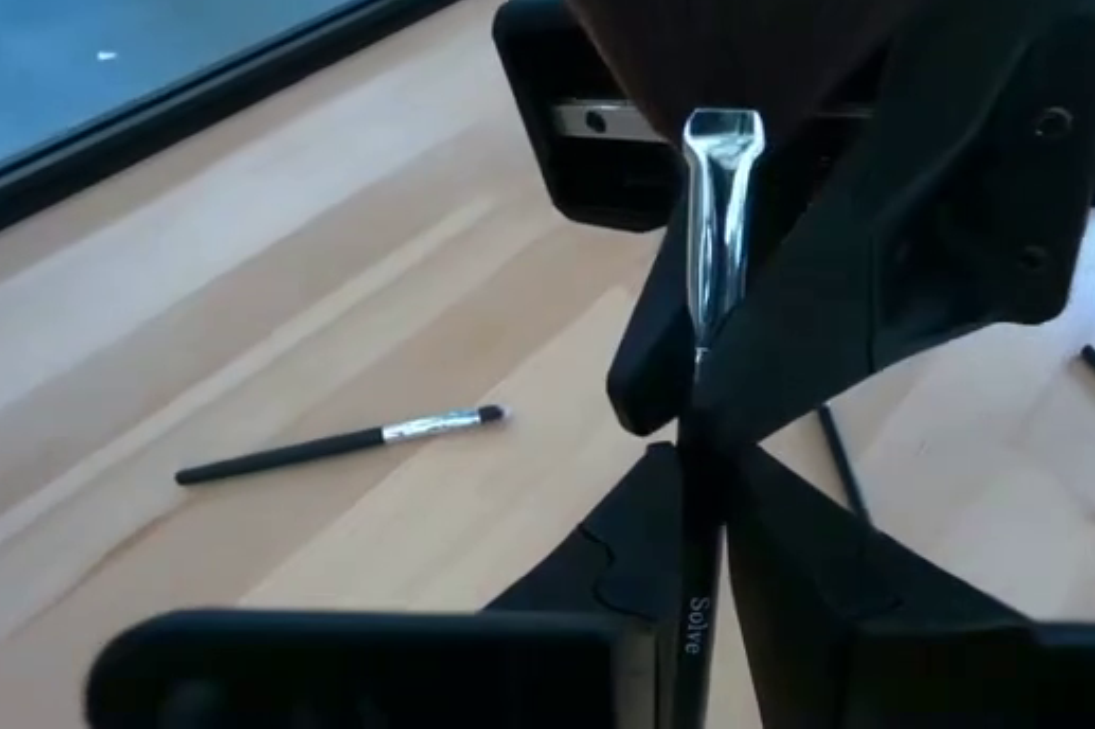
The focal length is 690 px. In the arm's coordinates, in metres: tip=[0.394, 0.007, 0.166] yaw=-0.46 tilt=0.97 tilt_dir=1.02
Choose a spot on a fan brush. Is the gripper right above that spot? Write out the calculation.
Fan brush: at (706, 285)
Spot straight below the gripper: (680, 473)
Gap right in the image ≈ -0.001 m
Gap up in the image ≈ 0.016 m
Image right, in the arm's axes = (cos(yaw), sin(yaw)) = (cos(-0.46), sin(-0.46)) = (0.896, -0.444)
Image up, in the arm's axes = (-sin(yaw), cos(yaw)) = (0.444, 0.896)
Move = gap right · image right + gap up · image up = -0.001 · (0.896, -0.444) + 0.016 · (0.444, 0.896) = (0.006, 0.015) m
Goal = tip + move = (0.394, 0.007) + (0.006, 0.015) = (0.400, 0.022) m
Distance to move = √(0.006² + 0.015²) = 0.016 m
Lined up (within 0.02 m)? 0.016 < 0.02, so yes
